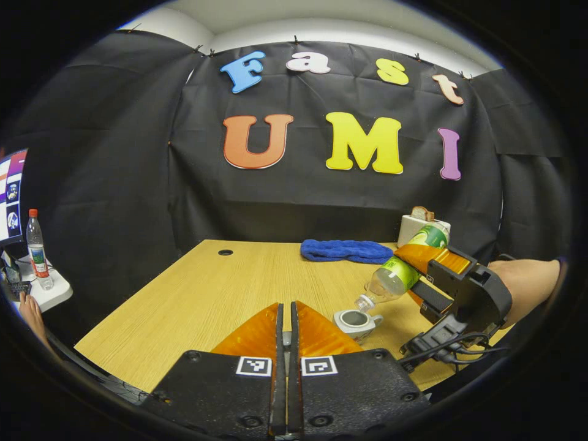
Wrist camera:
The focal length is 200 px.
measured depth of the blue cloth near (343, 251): 63.0 cm
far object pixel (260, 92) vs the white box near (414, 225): pixel (260, 92)
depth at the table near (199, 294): 36.9 cm
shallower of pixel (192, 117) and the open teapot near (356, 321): the open teapot near (356, 321)
